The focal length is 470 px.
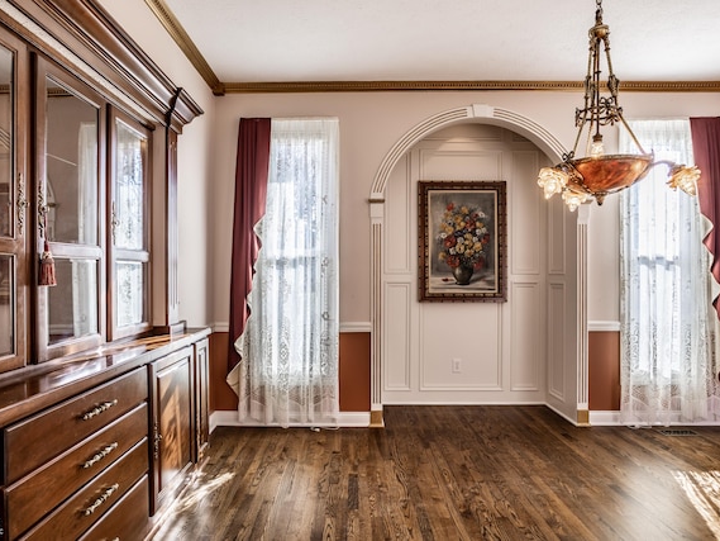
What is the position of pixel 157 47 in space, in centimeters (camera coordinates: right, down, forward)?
(-128, -141, 299)

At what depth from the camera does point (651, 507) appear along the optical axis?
2699 mm

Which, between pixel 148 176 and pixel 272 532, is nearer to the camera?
pixel 272 532

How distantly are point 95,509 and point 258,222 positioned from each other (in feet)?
8.40

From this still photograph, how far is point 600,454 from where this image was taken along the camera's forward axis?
3.49m

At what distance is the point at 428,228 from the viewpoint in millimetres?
4777

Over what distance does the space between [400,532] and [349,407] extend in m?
1.72

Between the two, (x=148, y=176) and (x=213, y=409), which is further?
(x=213, y=409)

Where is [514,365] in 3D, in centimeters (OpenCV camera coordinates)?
(160, 98, 481)

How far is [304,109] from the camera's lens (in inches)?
164

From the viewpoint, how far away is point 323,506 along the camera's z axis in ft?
8.99

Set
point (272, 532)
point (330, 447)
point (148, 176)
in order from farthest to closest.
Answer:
point (330, 447), point (148, 176), point (272, 532)

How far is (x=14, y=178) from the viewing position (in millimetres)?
1766

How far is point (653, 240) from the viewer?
159 inches

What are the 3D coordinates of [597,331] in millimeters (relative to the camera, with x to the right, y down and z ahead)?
(2123, 542, 4139)

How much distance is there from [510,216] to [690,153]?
1.60 metres

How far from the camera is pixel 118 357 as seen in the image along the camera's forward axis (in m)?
2.13

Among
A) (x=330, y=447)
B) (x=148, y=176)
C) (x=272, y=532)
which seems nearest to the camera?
(x=272, y=532)

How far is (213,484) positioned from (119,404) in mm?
1235

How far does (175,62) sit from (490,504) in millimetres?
3544

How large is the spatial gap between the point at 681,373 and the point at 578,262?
1269 millimetres

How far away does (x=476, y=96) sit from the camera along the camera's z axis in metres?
4.17

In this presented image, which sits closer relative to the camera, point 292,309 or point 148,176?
point 148,176
